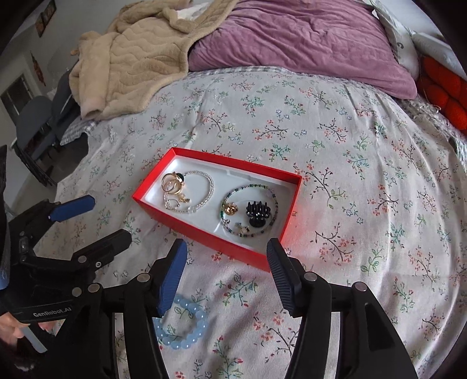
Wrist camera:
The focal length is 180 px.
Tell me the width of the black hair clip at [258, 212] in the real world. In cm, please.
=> 2.3 cm.
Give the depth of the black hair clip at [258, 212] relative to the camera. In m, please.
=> 0.173 m.
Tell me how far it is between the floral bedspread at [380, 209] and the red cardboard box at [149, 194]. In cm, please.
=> 31.2 cm.
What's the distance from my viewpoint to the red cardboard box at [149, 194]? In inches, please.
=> 8.7 in.
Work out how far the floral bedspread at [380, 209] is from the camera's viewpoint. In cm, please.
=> 17.8 cm.
